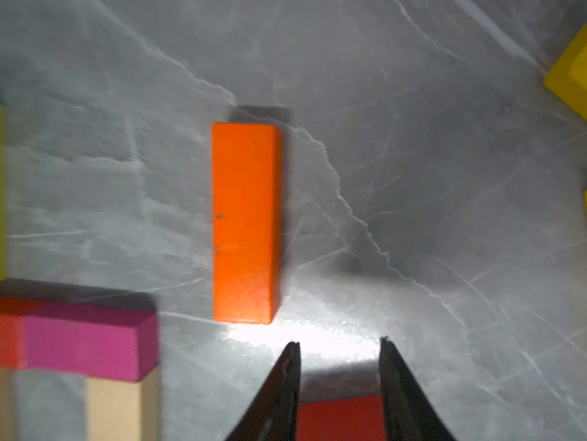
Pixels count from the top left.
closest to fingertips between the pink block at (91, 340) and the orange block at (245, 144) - The orange block
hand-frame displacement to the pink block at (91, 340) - 0.124 m left, 0.023 m down and 0.024 m forward
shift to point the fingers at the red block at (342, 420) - 0.006 m right and 0.059 m down
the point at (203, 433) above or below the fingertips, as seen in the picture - Below
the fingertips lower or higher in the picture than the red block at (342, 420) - Higher
